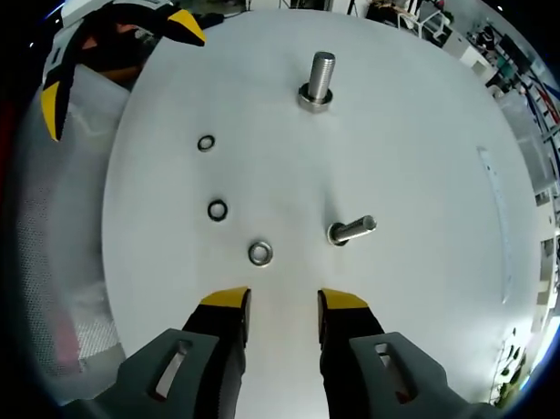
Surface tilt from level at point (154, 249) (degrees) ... 0
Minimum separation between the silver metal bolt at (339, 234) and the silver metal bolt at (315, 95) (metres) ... 0.11
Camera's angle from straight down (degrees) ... 14
